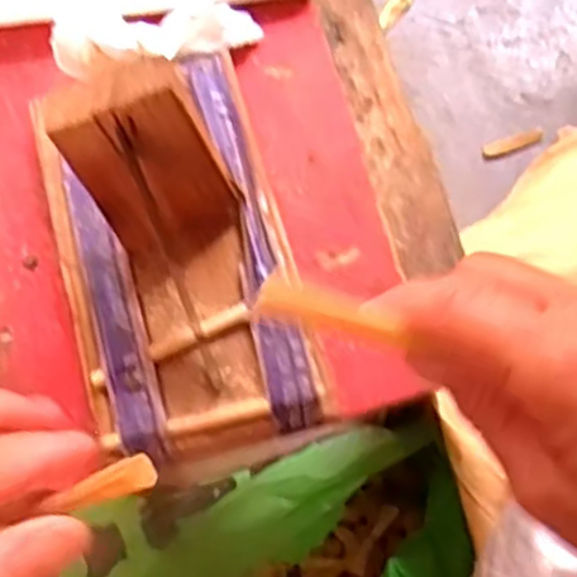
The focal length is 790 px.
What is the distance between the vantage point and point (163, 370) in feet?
0.963

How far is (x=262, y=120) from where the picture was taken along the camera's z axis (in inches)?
13.54

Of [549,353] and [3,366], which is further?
[3,366]

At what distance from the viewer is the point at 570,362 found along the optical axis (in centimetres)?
20.3

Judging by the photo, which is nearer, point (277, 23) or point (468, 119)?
point (277, 23)

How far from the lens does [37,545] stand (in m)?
0.214

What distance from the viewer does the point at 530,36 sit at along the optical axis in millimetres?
842

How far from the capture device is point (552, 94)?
2.696ft

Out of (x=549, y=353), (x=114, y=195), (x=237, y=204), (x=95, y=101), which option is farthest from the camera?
(x=237, y=204)

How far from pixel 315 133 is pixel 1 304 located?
0.151m

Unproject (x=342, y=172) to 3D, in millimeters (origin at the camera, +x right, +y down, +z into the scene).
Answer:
(23, -49, 335)

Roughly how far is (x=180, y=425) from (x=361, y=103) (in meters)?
0.168

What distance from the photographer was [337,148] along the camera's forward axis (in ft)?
1.110

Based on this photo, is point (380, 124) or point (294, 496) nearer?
point (380, 124)

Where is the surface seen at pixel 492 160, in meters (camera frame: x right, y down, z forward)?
(0.209, -0.132, 0.803)

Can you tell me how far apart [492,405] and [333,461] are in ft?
0.969

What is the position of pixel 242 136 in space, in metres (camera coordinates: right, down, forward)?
(-0.019, -0.062, 0.322)

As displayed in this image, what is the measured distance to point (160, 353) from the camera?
29.3cm

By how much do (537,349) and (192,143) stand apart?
0.137 m

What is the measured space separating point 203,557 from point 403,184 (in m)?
0.269

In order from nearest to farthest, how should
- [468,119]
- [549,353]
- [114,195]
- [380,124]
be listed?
[549,353] → [114,195] → [380,124] → [468,119]

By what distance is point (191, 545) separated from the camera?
1.568 feet

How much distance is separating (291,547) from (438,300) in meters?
0.319
